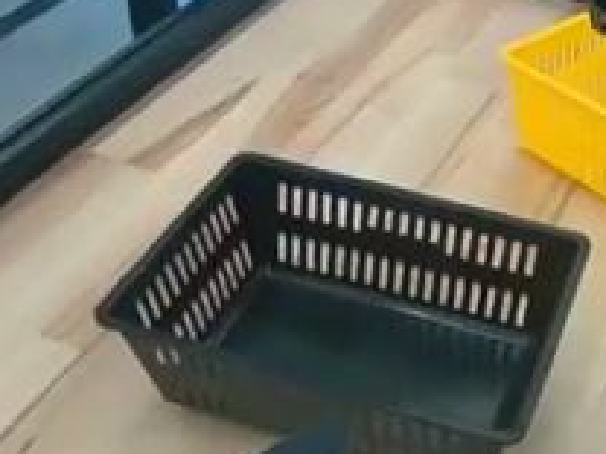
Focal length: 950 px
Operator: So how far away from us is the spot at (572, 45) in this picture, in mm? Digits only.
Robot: 502
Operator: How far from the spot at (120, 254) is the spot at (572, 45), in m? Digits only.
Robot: 0.258
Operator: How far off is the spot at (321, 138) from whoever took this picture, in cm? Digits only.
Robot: 52.0
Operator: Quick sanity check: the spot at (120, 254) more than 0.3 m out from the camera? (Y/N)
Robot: Y
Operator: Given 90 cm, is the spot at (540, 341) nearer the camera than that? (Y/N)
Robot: Y
